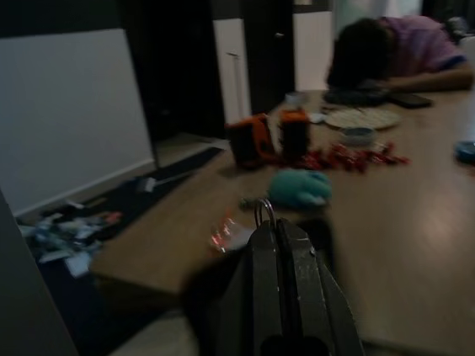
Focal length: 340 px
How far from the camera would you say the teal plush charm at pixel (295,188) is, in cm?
About 52 cm
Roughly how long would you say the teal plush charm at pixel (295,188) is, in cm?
About 10 cm
